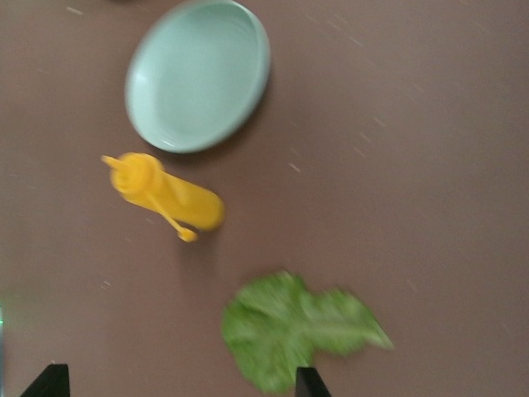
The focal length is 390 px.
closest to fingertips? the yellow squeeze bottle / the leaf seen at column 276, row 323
the yellow squeeze bottle

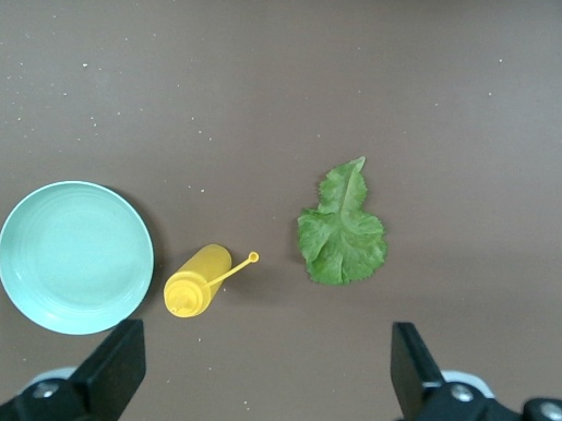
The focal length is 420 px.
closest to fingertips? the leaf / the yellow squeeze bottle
the yellow squeeze bottle

